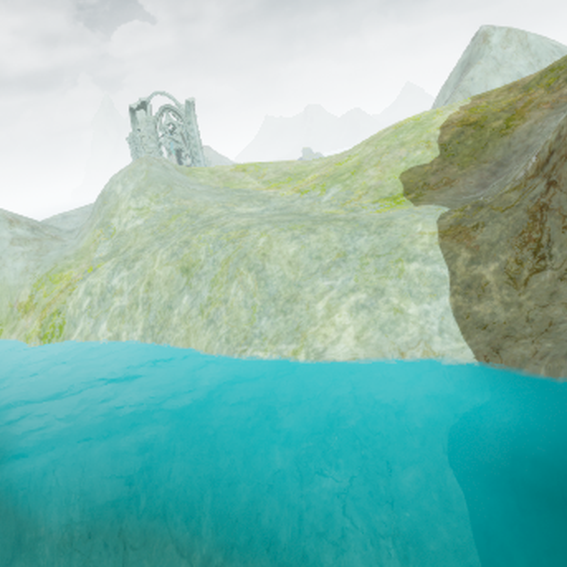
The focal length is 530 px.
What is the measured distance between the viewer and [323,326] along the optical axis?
18.5 m

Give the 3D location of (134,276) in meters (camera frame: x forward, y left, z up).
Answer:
(24.47, 7.20, 0.30)

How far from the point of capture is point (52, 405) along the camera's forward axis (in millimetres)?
22198

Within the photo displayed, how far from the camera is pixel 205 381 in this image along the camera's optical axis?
19.1m

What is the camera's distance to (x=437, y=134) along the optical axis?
28.3m

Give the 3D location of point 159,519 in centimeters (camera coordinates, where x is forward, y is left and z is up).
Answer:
(1674, 412, -778)

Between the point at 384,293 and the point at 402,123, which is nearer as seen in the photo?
the point at 384,293

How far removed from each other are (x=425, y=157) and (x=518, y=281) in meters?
12.0

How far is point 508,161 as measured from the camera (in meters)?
24.7

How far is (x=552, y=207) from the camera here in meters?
17.7

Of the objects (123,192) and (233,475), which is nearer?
(233,475)

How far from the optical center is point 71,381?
23073mm

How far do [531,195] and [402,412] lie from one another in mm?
8179

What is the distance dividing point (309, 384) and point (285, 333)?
2493 mm

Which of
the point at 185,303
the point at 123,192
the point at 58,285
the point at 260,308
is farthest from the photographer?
the point at 123,192

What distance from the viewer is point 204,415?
59.2 feet

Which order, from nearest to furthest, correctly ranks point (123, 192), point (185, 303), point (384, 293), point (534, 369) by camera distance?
point (534, 369), point (384, 293), point (185, 303), point (123, 192)

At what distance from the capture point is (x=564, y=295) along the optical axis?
1601 centimetres

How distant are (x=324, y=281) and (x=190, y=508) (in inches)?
357

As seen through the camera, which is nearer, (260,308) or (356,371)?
(356,371)

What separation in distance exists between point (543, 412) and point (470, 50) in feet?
204

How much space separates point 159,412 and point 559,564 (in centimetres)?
1236

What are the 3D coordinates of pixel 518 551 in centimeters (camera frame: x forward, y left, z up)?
(1322, -524, -620)
